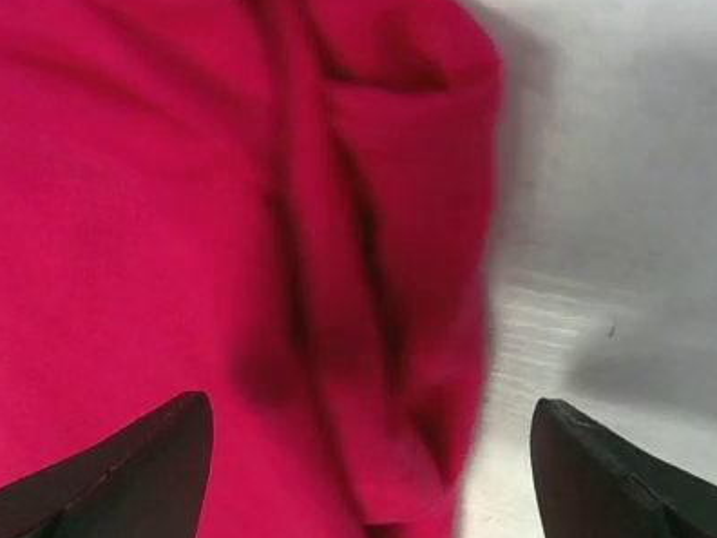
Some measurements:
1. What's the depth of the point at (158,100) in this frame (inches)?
5.6
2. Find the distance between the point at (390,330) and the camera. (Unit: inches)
6.1
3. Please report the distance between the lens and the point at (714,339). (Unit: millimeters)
131
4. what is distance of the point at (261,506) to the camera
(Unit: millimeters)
195
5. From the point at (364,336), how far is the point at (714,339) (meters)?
0.070
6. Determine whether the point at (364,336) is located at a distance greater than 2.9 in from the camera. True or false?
true
